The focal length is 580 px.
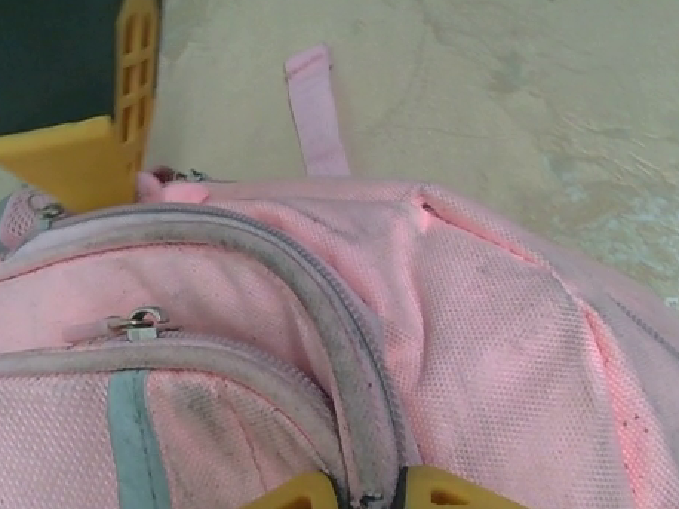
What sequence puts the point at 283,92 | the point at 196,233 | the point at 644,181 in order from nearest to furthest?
the point at 196,233 < the point at 644,181 < the point at 283,92

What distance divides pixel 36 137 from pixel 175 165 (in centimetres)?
19.5

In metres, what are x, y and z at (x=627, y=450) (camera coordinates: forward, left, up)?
(0.104, -0.054, -0.037)

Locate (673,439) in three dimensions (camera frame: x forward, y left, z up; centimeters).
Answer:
(10.4, -6.3, -3.5)

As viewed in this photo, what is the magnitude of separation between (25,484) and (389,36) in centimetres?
27.5

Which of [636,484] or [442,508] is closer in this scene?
[442,508]

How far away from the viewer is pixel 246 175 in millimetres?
320

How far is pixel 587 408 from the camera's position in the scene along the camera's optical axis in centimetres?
10.7

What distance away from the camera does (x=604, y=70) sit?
260 mm

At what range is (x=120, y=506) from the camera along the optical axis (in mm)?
107

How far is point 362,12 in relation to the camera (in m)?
0.329

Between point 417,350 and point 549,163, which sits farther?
point 549,163

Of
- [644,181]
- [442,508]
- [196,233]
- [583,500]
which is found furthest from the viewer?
[644,181]

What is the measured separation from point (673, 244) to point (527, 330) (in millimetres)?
145

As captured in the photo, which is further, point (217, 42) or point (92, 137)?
point (217, 42)

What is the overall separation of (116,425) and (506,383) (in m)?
0.075

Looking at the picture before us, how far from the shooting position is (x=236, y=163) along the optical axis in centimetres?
32.6

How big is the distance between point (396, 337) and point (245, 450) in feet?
0.117

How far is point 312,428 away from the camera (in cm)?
9.6

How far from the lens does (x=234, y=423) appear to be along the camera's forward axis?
0.104 m

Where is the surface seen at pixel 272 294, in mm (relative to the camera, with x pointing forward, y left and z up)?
(116, 13, -8)

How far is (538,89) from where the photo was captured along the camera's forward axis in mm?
270
